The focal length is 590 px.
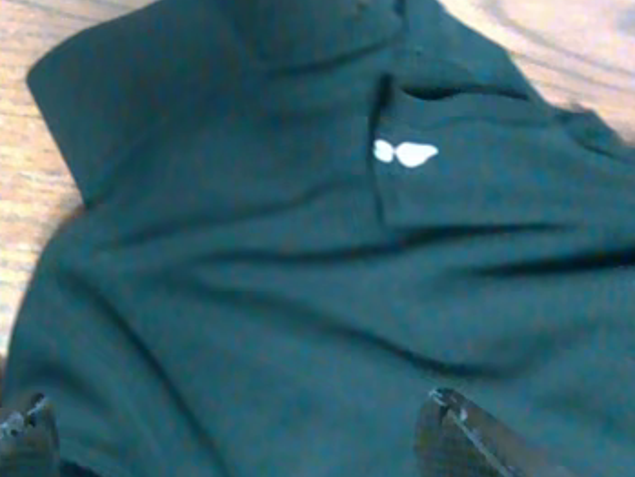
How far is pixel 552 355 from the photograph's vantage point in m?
0.346

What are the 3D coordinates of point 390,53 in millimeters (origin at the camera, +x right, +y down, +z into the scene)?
(40, -104, 337)

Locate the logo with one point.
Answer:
(399, 155)

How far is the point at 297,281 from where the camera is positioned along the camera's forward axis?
303 mm

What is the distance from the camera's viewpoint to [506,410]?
1.087ft

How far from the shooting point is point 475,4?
0.362 m

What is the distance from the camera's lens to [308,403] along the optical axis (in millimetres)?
297

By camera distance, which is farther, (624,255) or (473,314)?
(624,255)

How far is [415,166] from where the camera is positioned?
0.333m

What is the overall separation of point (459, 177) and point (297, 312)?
12.1 centimetres

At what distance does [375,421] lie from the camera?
307mm

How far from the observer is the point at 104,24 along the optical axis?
287 millimetres

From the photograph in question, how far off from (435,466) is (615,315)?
30.8 centimetres

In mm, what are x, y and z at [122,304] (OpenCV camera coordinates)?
(-92, 32, 272)

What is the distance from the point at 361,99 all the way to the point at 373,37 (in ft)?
0.127

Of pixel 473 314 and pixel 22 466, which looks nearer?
pixel 22 466

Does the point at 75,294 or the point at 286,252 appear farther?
the point at 286,252

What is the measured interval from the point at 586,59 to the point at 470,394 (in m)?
0.218
